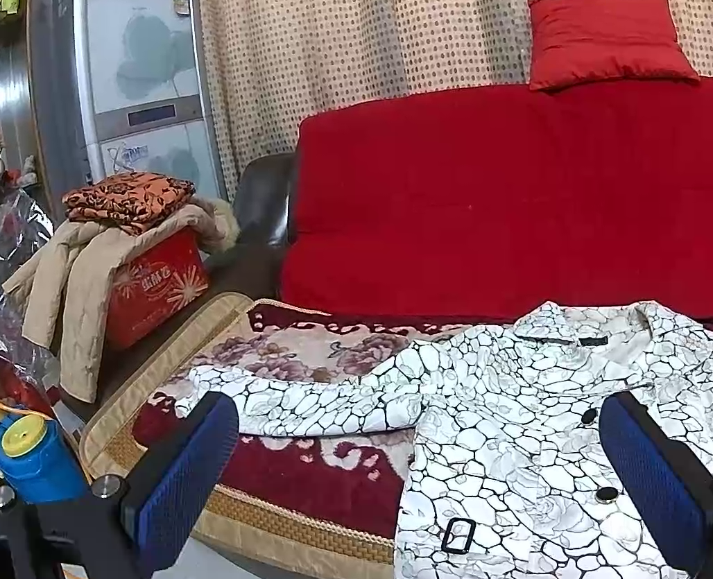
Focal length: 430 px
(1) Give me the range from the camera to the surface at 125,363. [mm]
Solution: Around 769mm.
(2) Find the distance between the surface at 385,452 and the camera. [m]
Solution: Around 0.479m.
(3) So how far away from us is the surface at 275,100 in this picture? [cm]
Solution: Around 125.8cm.
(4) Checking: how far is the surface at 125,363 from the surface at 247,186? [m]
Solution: Around 0.726m.
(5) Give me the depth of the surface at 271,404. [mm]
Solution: Around 583mm.
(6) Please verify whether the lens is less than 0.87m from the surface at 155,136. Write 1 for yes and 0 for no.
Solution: 0
